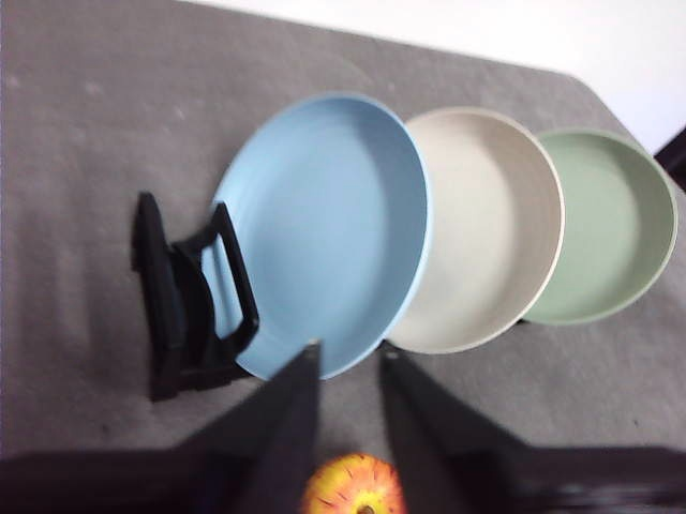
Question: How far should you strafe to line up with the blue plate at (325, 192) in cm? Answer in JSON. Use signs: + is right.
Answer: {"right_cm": -1.9}

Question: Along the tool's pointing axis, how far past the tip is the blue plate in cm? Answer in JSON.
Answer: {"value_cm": 23.9}

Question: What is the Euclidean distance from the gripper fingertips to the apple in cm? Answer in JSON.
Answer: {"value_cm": 18.6}

